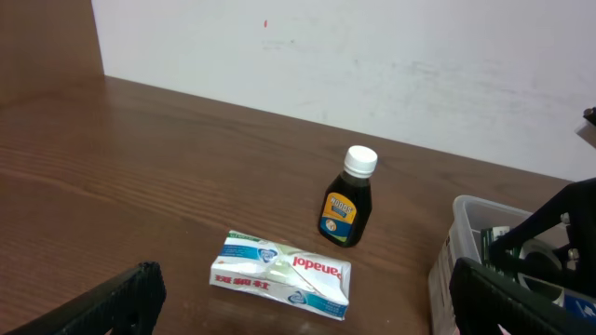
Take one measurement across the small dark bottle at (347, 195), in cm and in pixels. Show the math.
True size: about 4.7 cm
Endpoints: (327, 190), (371, 201)
Apparent size = sqrt((371 - 327)^2 + (201 - 190)^2) = 45 px
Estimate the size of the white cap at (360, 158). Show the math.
True size: about 3.0 cm
Endpoints: (355, 176), (365, 147)
Apparent size = sqrt((365 - 355)^2 + (176 - 147)^2) = 31 px
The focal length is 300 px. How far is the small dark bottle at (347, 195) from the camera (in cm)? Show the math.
Depth = focal length * true size / apparent size = 300 * 4.7 / 45 = 31.3 cm
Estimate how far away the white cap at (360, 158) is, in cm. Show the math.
Depth = focal length * true size / apparent size = 300 * 3.0 / 31 = 29.0 cm
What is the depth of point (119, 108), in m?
0.547
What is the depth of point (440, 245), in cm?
37.0
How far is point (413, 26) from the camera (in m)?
0.503
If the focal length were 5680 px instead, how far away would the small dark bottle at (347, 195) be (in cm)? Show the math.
Depth = focal length * true size / apparent size = 5680 * 4.7 / 45 = 593.2 cm
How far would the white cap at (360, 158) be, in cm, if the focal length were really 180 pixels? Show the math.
Depth = focal length * true size / apparent size = 180 * 3.0 / 31 = 17.4 cm
